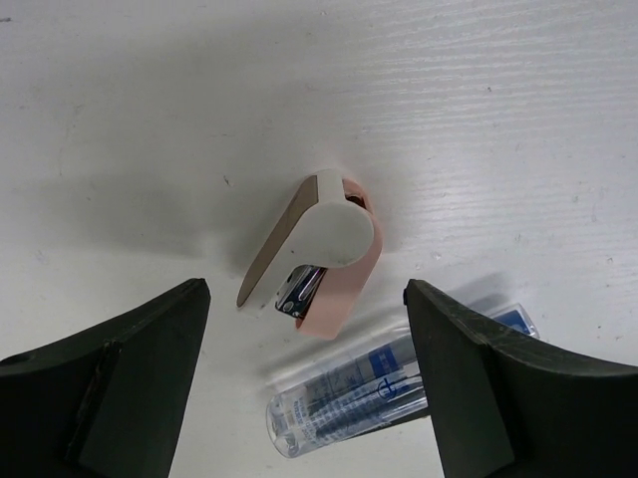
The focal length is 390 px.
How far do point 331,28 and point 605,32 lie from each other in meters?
0.085

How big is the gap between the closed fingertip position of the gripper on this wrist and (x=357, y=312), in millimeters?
41

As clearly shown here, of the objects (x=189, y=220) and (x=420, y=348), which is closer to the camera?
(x=420, y=348)

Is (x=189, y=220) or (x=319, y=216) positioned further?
(x=189, y=220)

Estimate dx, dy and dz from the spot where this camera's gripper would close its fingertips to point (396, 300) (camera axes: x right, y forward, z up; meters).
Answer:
(0.040, 0.027, -0.009)

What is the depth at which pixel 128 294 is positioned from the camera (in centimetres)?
17.2

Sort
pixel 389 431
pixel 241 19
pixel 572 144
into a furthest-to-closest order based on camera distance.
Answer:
pixel 389 431 > pixel 572 144 > pixel 241 19

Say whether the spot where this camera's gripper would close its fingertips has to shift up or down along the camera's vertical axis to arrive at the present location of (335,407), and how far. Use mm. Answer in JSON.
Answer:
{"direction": "down", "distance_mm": 60}

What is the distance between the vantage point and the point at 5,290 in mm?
170

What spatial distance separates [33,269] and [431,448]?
23.7 cm

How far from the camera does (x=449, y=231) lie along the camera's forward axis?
0.517 ft

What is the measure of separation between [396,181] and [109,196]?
0.109 metres

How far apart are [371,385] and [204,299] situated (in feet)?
0.289

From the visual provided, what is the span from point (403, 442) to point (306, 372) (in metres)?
0.088

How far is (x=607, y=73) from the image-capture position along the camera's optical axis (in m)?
0.126

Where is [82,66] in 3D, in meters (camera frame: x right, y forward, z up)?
(-0.076, 0.123, 0.057)

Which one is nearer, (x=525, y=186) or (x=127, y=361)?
(x=127, y=361)

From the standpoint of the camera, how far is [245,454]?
9.54 inches

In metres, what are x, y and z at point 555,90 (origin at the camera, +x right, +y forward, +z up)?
(0.078, 0.129, 0.052)

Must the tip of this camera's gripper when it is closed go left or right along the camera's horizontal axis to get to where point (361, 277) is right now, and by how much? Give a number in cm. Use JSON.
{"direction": "right", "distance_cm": 2.0}

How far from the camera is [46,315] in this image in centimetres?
17.8

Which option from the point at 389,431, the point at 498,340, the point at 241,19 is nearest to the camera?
the point at 498,340

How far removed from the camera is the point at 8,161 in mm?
139

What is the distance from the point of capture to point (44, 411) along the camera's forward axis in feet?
0.203

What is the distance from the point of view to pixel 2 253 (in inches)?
6.30

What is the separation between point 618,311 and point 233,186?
0.184m

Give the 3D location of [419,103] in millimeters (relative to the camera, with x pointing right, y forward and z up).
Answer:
(33, 131, 48)
